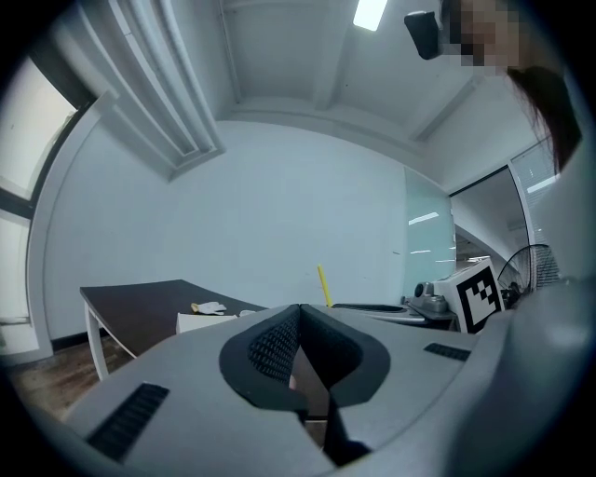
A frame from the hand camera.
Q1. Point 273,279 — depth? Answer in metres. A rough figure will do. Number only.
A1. 1.11

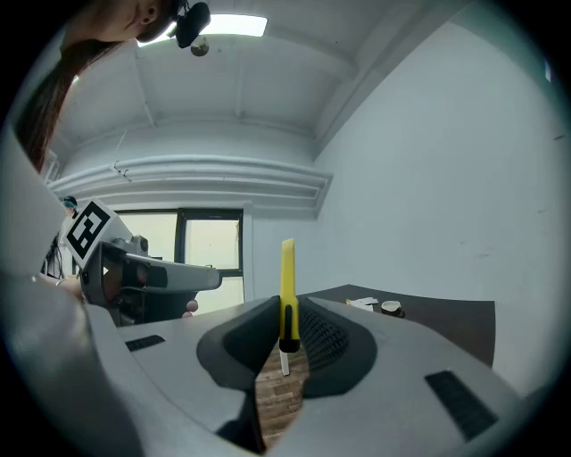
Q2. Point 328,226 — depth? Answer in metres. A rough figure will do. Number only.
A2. 1.78

